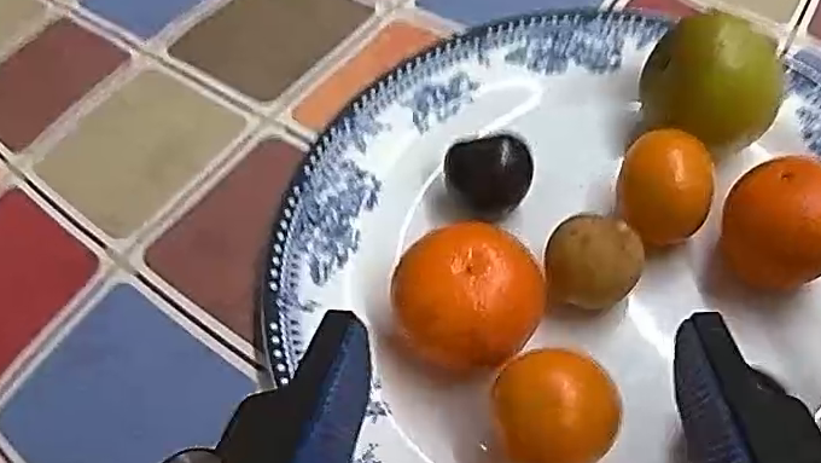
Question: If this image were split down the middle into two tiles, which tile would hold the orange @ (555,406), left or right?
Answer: right

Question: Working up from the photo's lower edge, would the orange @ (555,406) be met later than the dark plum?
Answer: no

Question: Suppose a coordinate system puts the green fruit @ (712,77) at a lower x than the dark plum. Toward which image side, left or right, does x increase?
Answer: left

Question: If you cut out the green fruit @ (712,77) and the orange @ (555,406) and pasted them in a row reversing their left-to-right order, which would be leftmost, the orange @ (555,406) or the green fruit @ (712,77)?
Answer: the green fruit

